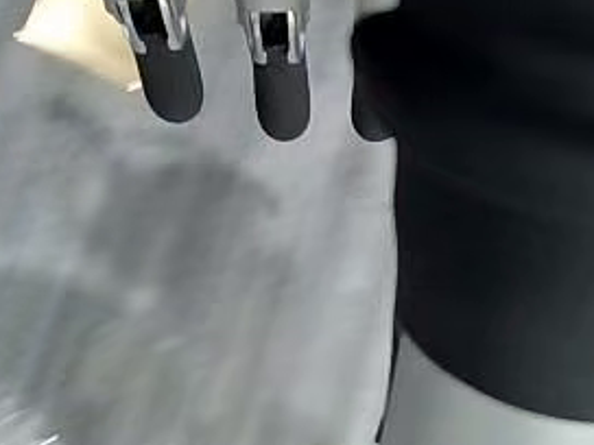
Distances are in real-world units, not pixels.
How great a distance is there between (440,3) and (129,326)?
57.2 cm

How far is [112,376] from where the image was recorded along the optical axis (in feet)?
1.950

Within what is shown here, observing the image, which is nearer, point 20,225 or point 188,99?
point 188,99

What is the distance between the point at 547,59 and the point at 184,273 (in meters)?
0.578

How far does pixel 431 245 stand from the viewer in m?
0.084

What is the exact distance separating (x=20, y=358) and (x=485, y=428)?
1.839 feet

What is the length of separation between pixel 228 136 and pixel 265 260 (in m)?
0.125

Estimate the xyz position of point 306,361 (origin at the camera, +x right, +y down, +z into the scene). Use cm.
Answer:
(1.1, 13.7, 64.4)

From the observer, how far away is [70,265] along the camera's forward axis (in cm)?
60.0

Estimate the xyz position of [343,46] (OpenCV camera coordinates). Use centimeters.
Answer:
(5.2, -18.4, 71.9)

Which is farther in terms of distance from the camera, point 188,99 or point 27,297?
point 27,297

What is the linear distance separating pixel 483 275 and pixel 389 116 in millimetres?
22

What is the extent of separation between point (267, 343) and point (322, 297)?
0.072 m

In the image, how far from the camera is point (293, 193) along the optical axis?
669 millimetres

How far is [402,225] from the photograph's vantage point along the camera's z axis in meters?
0.090

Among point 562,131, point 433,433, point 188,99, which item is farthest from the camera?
point 188,99

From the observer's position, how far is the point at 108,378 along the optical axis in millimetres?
593

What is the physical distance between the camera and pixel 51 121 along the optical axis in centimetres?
61.2

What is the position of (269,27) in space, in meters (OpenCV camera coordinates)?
(-0.006, -0.046, 0.165)

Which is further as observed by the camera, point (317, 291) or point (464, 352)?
point (317, 291)

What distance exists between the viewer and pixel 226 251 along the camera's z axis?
636 mm

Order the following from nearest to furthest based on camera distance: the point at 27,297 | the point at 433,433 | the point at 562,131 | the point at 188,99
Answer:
the point at 562,131
the point at 433,433
the point at 188,99
the point at 27,297

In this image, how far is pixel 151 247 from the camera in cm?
61.8
